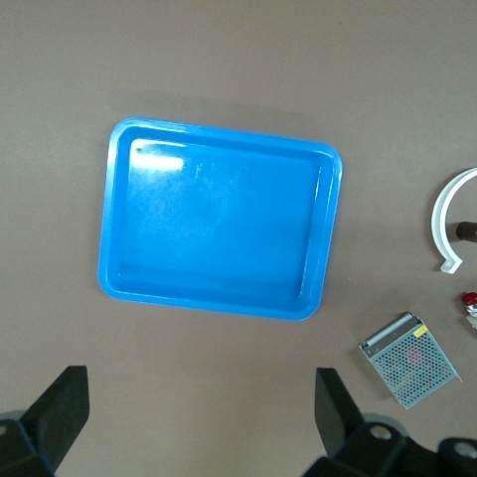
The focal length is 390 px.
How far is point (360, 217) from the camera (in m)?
0.592
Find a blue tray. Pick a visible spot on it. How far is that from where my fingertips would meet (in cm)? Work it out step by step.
Where the fingertips would meet: pixel (201, 388), depth ≈ 16.4 cm
Blue tray: pixel (218, 220), depth ≈ 58.4 cm
Forward = object depth - fingertip depth = 58.4 - 16.4 = 42.0 cm
Right of the fingertips ≈ -0.1 cm
Down from the fingertips ≈ -9.7 cm
Straight-line distance = sqrt(forward^2 + right^2 + down^2) = sqrt(42.0^2 + (-0.1)^2 + (-9.7)^2) = 43.1 cm
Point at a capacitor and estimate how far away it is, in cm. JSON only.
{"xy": [475, 233], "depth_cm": 55.6}
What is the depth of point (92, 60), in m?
0.545
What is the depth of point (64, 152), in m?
0.561
